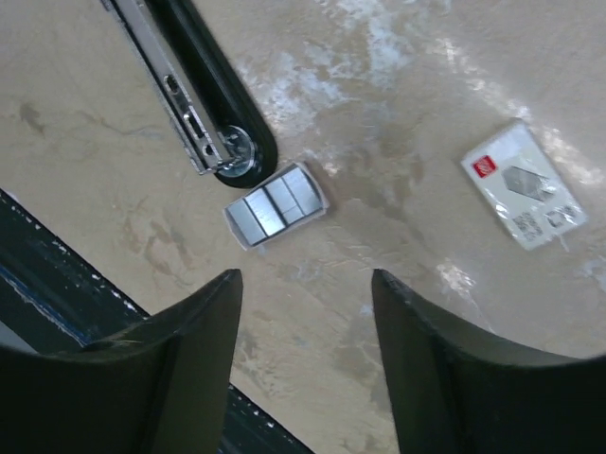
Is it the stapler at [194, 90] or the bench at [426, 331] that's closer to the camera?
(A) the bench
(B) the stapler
(A)
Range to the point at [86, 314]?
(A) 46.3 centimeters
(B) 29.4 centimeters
(B)
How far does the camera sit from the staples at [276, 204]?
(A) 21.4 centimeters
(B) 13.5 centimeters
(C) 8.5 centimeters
(A)
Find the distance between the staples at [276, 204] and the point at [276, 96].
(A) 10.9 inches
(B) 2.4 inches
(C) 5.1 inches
(B)
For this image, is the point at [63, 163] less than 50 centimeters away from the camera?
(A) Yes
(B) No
(A)
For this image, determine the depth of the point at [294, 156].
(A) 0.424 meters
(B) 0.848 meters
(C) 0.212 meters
(C)
